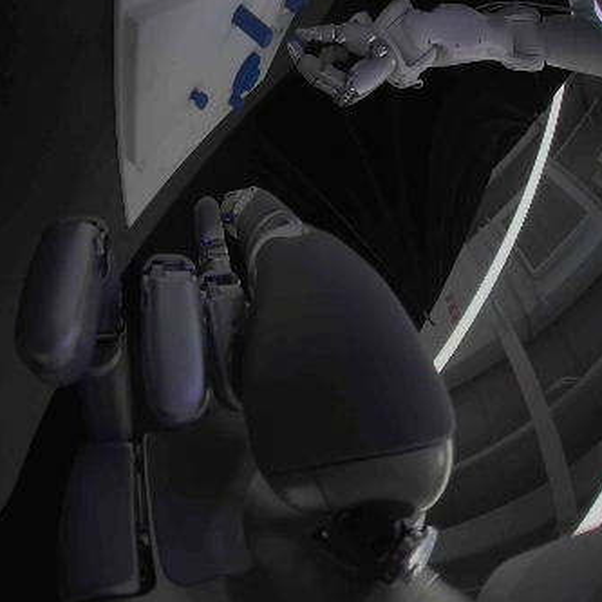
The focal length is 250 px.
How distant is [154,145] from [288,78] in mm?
691

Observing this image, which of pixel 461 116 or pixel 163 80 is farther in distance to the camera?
pixel 461 116

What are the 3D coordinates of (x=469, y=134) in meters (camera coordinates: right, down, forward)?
(0.845, -0.605, 0.926)

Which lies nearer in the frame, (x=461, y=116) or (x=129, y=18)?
(x=129, y=18)

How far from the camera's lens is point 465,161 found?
988 millimetres

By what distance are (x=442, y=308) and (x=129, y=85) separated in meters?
3.270

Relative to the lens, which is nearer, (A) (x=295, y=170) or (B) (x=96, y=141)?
(B) (x=96, y=141)

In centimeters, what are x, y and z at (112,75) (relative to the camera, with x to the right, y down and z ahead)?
(-10.4, -10.1, 8.5)

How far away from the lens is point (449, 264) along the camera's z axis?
1.250m

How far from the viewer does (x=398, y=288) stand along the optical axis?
115.8 cm

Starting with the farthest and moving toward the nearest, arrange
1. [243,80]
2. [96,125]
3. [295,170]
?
1. [295,170]
2. [243,80]
3. [96,125]

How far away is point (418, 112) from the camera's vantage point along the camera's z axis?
80.3cm

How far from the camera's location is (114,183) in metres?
0.155

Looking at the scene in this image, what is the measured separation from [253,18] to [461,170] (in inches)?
49.17

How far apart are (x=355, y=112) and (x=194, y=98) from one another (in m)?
0.767

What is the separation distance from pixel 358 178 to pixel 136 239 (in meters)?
0.789

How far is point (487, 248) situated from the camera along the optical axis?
2.493 meters

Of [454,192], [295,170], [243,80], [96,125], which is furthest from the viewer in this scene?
[454,192]

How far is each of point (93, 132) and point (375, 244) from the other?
101.1cm

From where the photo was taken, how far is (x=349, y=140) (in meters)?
0.789

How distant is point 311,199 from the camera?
2.733 feet

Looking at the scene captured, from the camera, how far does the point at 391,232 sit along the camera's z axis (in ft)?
3.295

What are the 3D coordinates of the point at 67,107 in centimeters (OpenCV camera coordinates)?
(-11.5, -7.4, 6.8)
